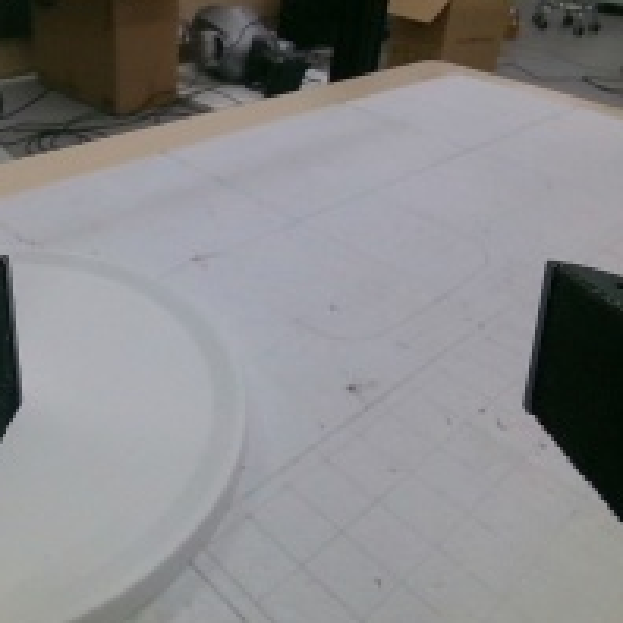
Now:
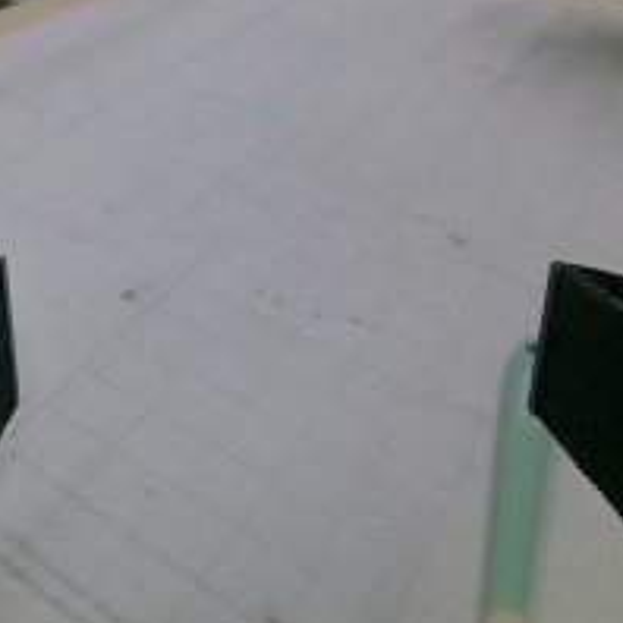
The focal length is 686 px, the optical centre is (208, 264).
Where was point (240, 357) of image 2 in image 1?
[464, 470]
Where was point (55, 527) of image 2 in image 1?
[286, 594]
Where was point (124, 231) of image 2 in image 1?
[346, 327]
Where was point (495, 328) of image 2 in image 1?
out of view
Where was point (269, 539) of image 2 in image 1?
out of view
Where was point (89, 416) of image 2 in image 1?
[317, 496]
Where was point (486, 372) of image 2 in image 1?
out of view
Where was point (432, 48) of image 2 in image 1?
out of view
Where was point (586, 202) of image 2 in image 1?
out of view
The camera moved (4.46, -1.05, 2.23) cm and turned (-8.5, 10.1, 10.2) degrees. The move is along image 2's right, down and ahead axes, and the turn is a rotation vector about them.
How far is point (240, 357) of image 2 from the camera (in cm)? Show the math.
In image 1: (464, 470)
Lens distortion: small
Corrected for the turn = (464, 470) rotated by (8.5, -10.1, -10.2) degrees = (350, 322)
Shift in x = 350 - 240 = 110 px
Pixels from centre = 350 - 208 = 142 px
Depth = (focal length * move right - pixels from centre * move ahead) / shift = (686 * 4.46 - 142 * 2.23) / 110 = (3059.56 - 316.66) / 110 = 2742.9 / 110 = 24.9 cm
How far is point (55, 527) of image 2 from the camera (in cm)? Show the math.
In image 1: (286, 594)
Lens distortion: small
Corrected for the turn = (286, 594) rotated by (8.5, -10.1, -10.2) degrees = (209, 467)
Shift in x = 209 - 55 = 154 px
Pixels from centre = 209 - 208 = 1 px
Depth = (focal length * move right - pixels from centre * move ahead) / shift = (686 * 4.46 - 1 * 2.23) / 154 = (3059.56 - 2.23) / 154 = 3057.33 / 154 = 19.9 cm
